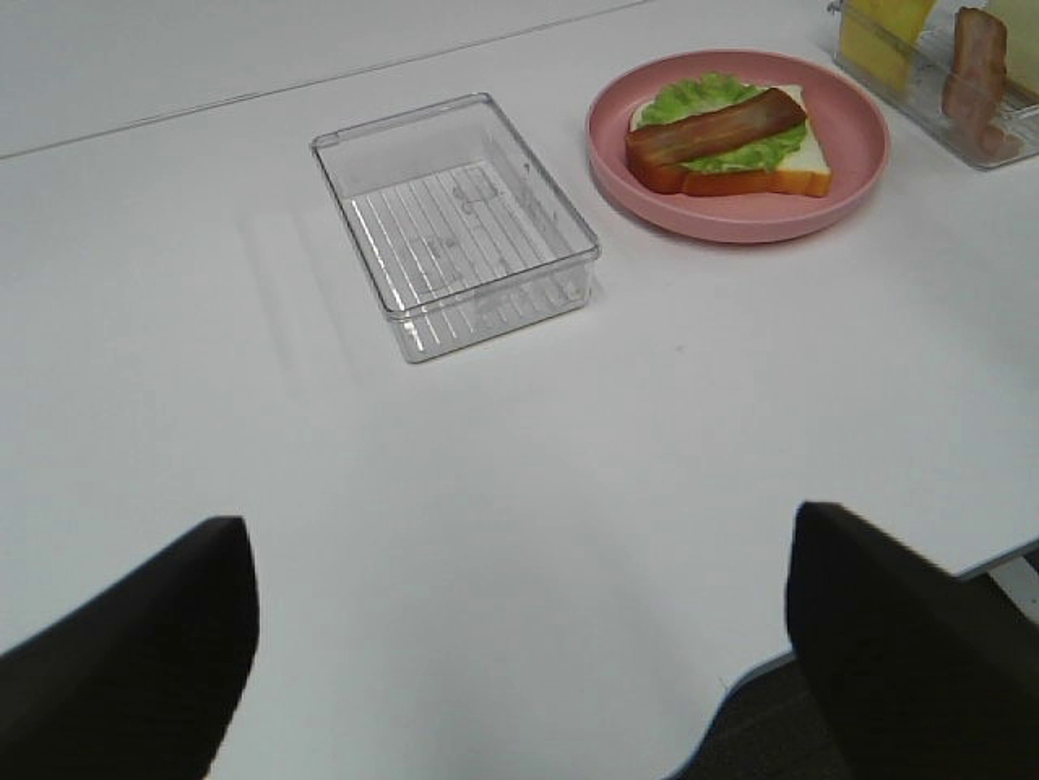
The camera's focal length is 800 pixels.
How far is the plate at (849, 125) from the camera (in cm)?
54.4
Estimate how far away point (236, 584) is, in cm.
11.1
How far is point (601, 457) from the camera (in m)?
0.428
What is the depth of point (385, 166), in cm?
58.2
